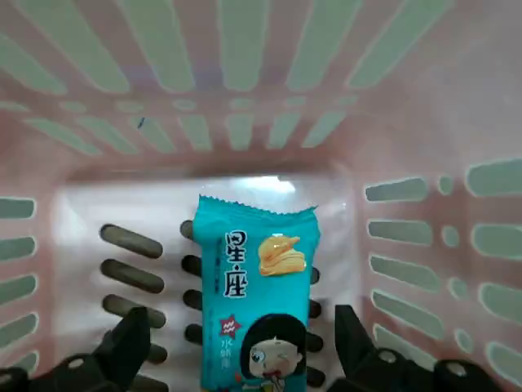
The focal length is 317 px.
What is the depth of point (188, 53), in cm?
6.9
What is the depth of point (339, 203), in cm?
16.7
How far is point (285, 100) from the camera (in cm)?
9.6
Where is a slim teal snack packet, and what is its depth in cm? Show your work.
Position in the image: (254, 303)
Endpoints: (202, 293), (309, 302)
Size in pixels = sqrt((309 - 202)**2 + (302 - 293)**2) = 107 px
True size ~ 4.5 cm
Distance from the camera = focal length * true size / size in pixels = 317 * 4.5 / 107 = 13.3 cm
